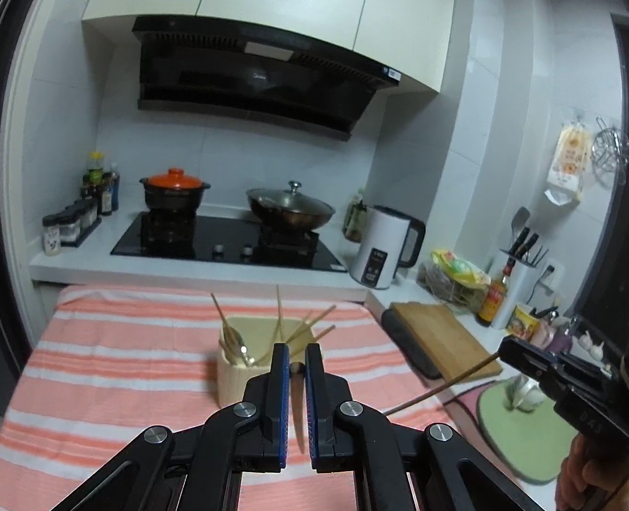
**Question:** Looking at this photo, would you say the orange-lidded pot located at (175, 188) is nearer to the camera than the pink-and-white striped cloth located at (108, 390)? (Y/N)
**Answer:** N

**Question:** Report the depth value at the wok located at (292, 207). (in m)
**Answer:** 0.967 m

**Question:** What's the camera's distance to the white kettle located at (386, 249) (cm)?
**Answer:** 85.7 cm

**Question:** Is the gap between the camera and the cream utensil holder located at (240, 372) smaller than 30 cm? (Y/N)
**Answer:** N

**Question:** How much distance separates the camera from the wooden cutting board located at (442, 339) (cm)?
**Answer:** 66.8 cm

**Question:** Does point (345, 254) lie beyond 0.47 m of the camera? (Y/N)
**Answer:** Y

